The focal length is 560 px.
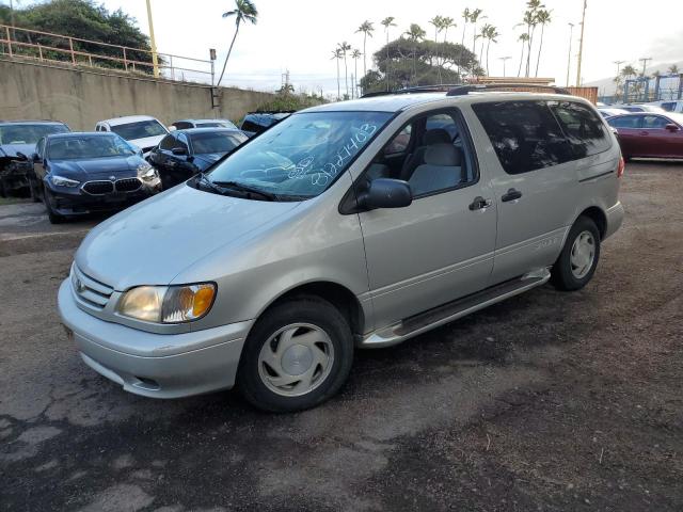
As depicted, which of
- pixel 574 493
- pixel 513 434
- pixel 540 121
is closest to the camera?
pixel 574 493

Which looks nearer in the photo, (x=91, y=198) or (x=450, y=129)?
(x=450, y=129)

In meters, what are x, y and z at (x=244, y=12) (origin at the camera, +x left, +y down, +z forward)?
(6.80, -17.17, 39.31)

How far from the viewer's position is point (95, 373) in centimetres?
381

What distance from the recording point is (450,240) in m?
3.71

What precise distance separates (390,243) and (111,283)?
1591 millimetres

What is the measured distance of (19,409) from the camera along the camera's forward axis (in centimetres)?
338

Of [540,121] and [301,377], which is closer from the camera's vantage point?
[301,377]

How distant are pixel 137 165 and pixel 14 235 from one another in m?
2.05

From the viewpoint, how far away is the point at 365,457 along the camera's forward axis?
2.82m

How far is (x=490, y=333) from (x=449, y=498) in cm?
194

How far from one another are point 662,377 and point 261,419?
251 centimetres

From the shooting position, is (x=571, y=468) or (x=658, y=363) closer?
(x=571, y=468)

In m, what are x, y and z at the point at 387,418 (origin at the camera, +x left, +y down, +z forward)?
(-0.26, 0.92, 3.16)

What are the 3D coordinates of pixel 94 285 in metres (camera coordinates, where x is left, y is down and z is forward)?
(1.37, 0.16, 3.10)

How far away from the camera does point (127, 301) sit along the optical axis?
2869 millimetres

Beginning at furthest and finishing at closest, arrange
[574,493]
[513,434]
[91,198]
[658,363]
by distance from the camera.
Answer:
[91,198] > [658,363] > [513,434] > [574,493]

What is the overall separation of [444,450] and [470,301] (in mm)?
1388

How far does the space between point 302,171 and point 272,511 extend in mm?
2019

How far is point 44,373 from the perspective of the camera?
12.5 ft

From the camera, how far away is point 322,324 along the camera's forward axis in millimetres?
3184

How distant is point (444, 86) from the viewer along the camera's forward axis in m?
4.71

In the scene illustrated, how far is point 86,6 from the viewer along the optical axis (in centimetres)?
3944
